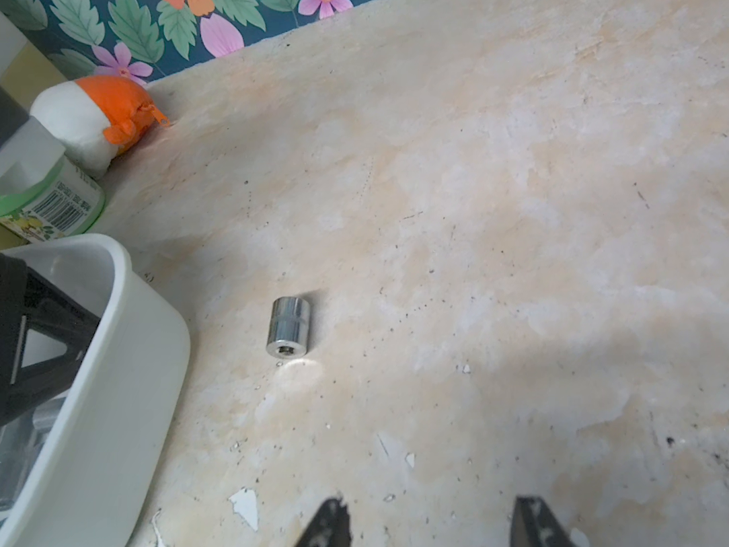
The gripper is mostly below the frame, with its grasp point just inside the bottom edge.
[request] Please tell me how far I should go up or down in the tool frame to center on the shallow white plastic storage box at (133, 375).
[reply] 4.6 cm down.
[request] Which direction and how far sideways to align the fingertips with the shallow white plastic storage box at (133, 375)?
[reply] 13.1 cm to the left.
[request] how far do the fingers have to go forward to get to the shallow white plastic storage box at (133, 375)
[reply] Approx. 10.1 cm.
